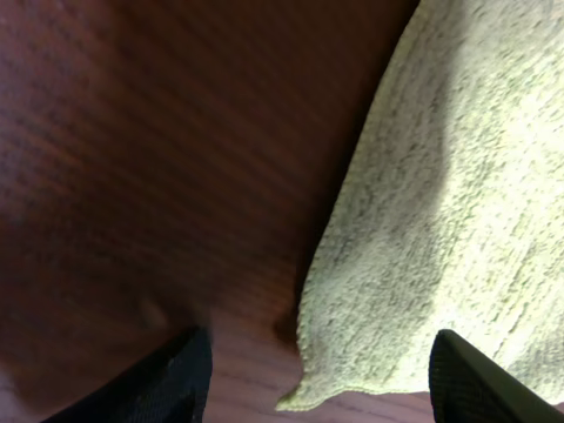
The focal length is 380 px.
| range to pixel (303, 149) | 10 cm |
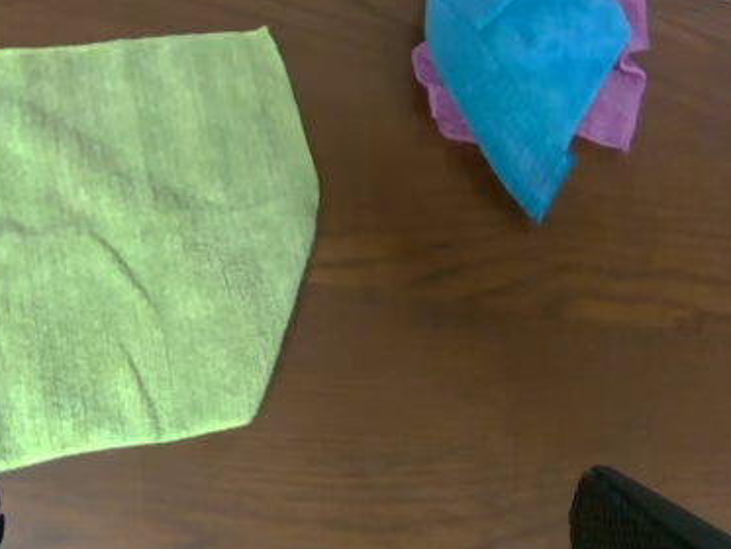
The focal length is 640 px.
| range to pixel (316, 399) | 43 cm |
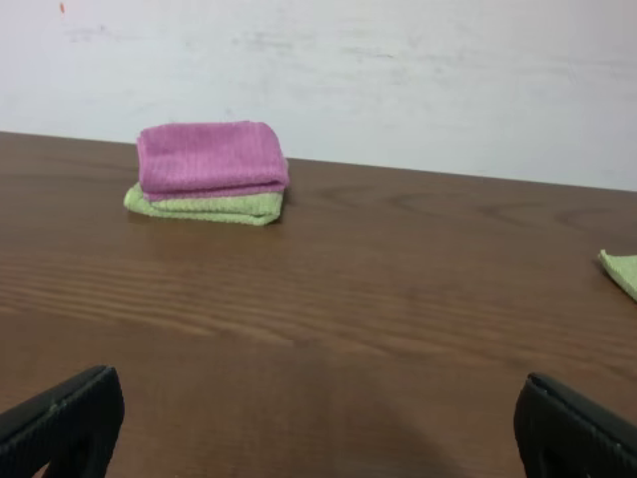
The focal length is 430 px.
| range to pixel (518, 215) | 52 cm |
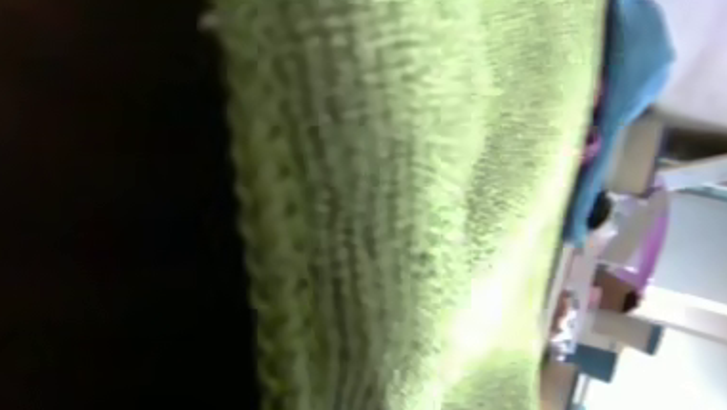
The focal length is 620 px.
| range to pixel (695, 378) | 283 cm |
